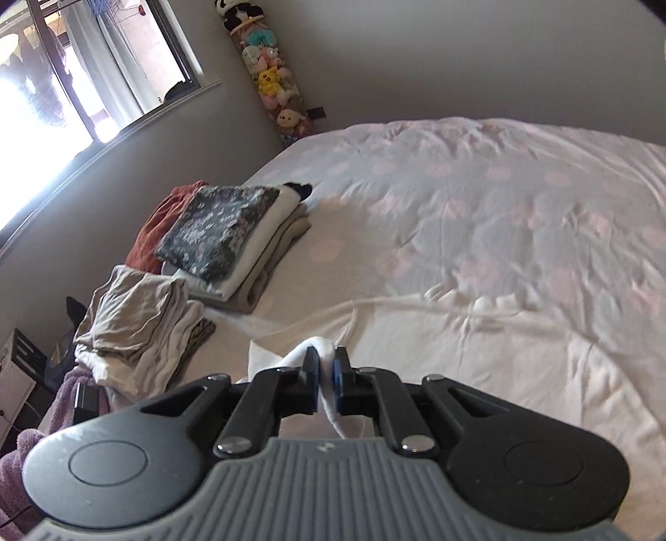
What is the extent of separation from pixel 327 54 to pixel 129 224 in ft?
5.210

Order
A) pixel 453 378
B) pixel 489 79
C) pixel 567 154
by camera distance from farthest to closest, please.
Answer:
pixel 489 79 > pixel 567 154 > pixel 453 378

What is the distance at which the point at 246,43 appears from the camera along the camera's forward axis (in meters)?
1.569

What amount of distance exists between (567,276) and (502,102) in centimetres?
144.4

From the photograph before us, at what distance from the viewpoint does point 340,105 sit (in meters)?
1.906

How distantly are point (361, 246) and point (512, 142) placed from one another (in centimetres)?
56.9

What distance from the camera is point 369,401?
3.54 inches

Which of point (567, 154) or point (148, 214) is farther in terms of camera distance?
point (148, 214)

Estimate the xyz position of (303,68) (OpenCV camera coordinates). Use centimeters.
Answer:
(-16.2, -145.3, 178.7)

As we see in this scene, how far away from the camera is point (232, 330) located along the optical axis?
0.571 meters

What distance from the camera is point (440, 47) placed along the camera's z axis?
1266 millimetres

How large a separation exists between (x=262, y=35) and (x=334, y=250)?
1.845 metres

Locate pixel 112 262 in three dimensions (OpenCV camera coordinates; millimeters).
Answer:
(-1171, -93, 1403)

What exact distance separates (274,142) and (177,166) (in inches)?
31.33

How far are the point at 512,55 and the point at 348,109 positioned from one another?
115.9 centimetres

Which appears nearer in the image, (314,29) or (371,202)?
(371,202)

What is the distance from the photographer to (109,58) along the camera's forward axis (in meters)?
1.188

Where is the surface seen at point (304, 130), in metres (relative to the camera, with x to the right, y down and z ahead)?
(-0.162, -1.068, 2.042)

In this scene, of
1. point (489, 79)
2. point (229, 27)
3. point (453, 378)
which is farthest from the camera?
point (229, 27)

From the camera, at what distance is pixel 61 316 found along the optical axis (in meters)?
1.195

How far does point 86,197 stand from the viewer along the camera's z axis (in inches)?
47.71

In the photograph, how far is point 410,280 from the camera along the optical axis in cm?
50.6

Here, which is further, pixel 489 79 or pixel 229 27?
pixel 229 27
